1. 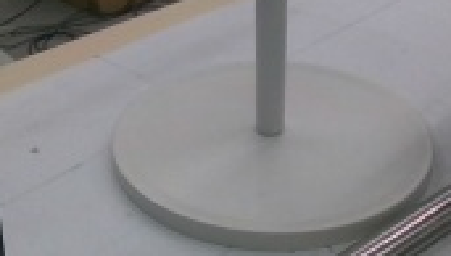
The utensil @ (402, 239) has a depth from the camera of 29.5 centimeters.
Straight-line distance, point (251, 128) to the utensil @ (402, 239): 13.1 centimeters.
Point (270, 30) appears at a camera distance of 34.1 centimeters.
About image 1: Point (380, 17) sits 58.9 centimeters from the camera.
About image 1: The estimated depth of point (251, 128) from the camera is 38.6 centimeters.
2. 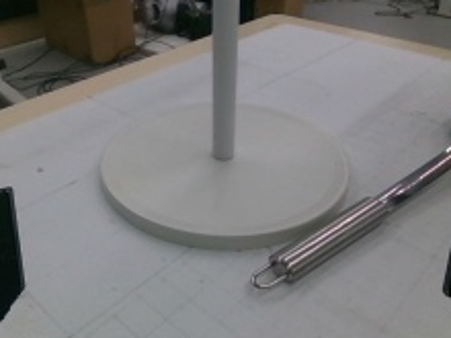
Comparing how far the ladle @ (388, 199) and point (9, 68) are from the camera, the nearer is the ladle @ (388, 199).
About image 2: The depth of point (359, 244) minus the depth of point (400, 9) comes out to -285.2 centimeters.
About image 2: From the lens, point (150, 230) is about 31.2 centimeters away.
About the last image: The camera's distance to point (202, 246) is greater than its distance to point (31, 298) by 4.3 centimeters.
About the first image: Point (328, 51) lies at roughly 51.8 centimeters from the camera.
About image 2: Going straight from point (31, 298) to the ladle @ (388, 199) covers 25.9 centimeters.
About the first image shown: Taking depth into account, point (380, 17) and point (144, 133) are 31.7 centimeters apart.
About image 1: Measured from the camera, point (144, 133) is 38.3 centimeters away.
